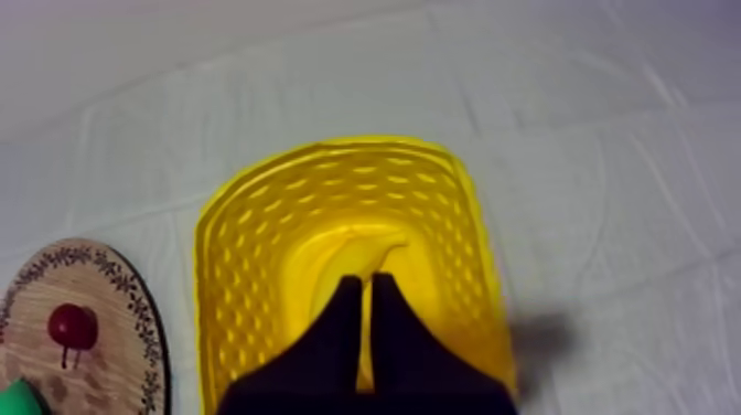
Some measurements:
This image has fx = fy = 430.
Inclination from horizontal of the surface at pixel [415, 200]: 78°
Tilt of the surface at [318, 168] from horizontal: 88°
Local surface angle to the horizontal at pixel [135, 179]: 0°
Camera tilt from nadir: 26°
